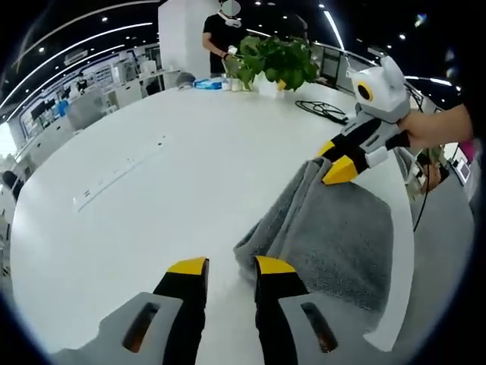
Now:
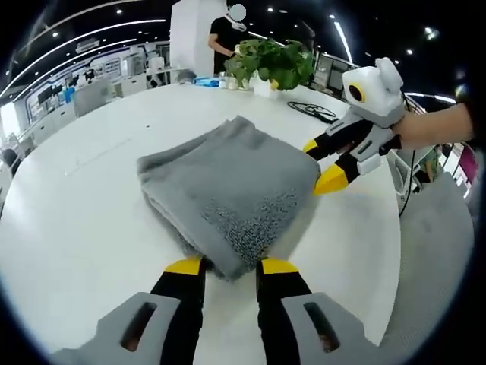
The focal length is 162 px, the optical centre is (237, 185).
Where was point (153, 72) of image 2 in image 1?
[146, 77]
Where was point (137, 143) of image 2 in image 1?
[154, 165]
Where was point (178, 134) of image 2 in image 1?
[199, 152]
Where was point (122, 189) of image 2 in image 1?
[155, 226]
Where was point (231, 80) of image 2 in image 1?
[234, 81]
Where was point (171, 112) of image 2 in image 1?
[181, 124]
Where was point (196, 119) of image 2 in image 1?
[212, 131]
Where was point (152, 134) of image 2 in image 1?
[168, 153]
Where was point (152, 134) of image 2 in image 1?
[168, 152]
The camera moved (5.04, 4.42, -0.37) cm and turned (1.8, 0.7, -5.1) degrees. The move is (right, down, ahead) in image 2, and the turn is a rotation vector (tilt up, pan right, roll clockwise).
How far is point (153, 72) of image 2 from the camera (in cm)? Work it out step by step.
In image 1: (146, 77)
Lens distortion: too large to triangulate
Depth ≈ 190.6 cm
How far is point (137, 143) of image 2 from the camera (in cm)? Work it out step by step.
In image 1: (154, 165)
Lens distortion: too large to triangulate
Depth ≈ 28.3 cm
